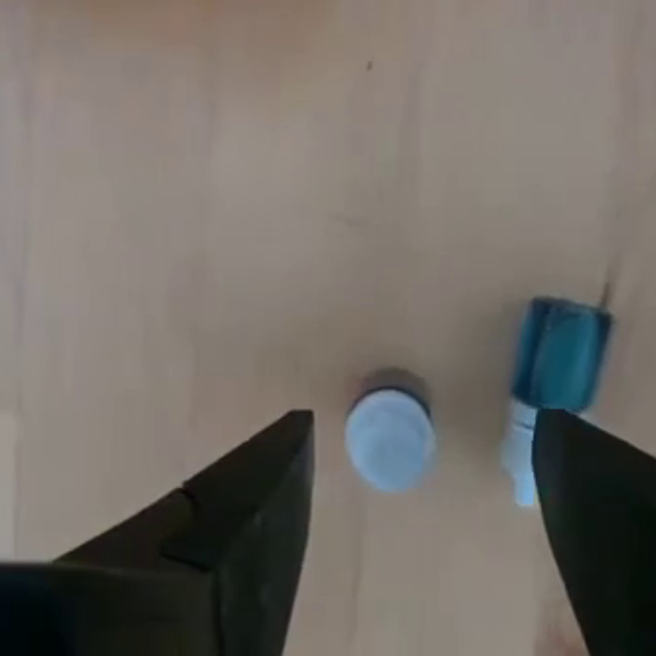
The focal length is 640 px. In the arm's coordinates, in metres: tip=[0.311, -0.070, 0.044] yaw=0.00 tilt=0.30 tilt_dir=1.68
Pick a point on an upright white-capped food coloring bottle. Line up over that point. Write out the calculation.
Upright white-capped food coloring bottle: pixel (390, 439)
Where the gripper would land: (405, 428)
Offset right in the picture ≈ -0.003 m
Offset up in the picture ≈ -0.002 m
Picture right, in the arm's axes = (cos(yaw), sin(yaw)) = (cos(0.00), sin(0.00)) = (1.000, 0.000)
Picture up, in the arm's axes = (-sin(yaw), cos(yaw)) = (0.000, 1.000)
Move = offset right × picture right + offset up × picture up = -0.003 × (1.000, 0.000) + (-0.002) × (0.000, 1.000) = (-0.003, -0.002) m
New position = tip + move = (0.311, -0.070) + (-0.003, -0.002) = (0.308, -0.072) m
Length of the move = √((-0.003)² + (-0.002)²) = 0.004 m
Lined up already (within 0.02 m)? 0.004 < 0.02, so yes
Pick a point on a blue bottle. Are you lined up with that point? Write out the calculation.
Blue bottle: pixel (564, 356)
Where the gripper would land: (405, 428)
Offset right in the picture ≈ 0.033 m
Offset up in the picture ≈ 0.012 m
Picture right, in the arm's axes = (cos(yaw), sin(yaw)) = (cos(0.00), sin(0.00)) = (1.000, 0.000)
Picture up, in the arm's axes = (-sin(yaw), cos(yaw)) = (0.000, 1.000)
Move = offset right × picture right + offset up × picture up = 0.033 × (1.000, 0.000) + 0.012 × (0.000, 1.000) = (0.033, 0.012) m
New position = tip + move = (0.311, -0.070) + (0.033, 0.012) = (0.344, -0.058) m
Length of the move = √(0.033² + 0.012²) = 0.035 m
Lined up (within 0.02 m)? 0.035 ≥ 0.02, so no
